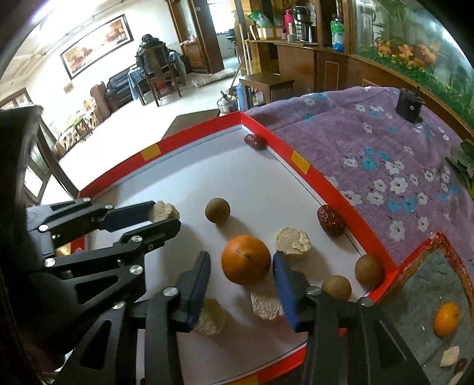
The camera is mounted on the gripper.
If you walked around to the far side and faced the camera, would the brown round fruit near [217, 210] be on your left or right relative to the similar pale chunk?
right
Someone named the side of the wrinkled dark red date that the brown round fruit near [217, 210] is on and got it right. Which side did they name, right or left?
left
Turn the photo upside down with a half-turn. Is the wrinkled dark red date then to the left or right of the round orange fruit near [245, 260]?
left
